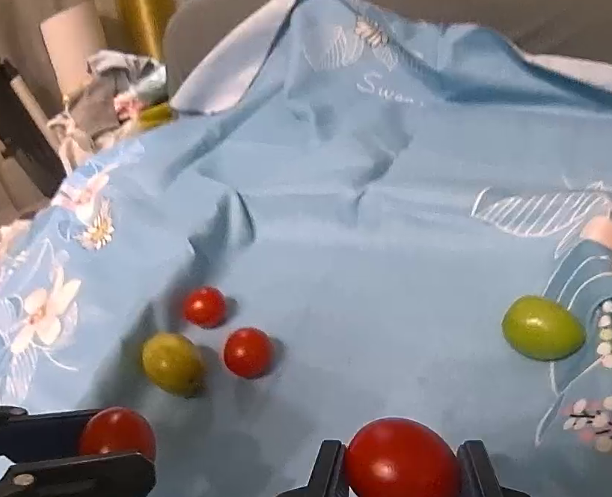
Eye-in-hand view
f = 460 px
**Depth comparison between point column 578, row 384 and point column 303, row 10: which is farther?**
point column 303, row 10

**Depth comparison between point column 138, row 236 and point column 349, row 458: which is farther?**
point column 138, row 236

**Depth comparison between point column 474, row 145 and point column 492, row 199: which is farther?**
point column 474, row 145

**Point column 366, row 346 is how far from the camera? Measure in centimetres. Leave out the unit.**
26.1

